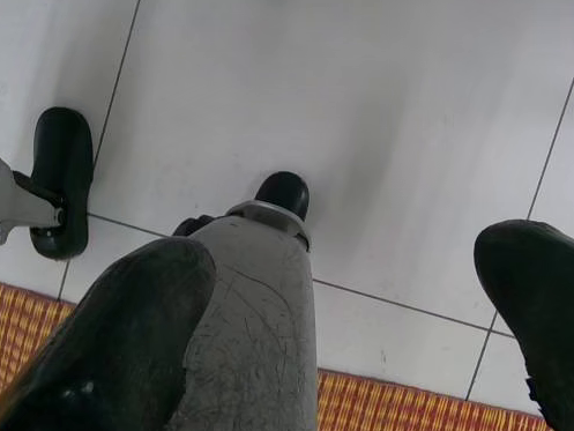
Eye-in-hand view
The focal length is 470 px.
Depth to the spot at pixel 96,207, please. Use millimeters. The spot at pixel 96,207 sits about 589 mm away.
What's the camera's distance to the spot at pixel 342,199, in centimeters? Close to 57.7 cm.
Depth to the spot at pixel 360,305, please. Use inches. Approximately 23.5 in.
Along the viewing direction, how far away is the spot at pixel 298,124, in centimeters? 57.2 cm, roughly.
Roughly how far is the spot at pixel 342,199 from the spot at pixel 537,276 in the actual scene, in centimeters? Best guess: 49.9 cm.
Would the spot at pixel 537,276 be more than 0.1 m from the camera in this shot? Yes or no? no
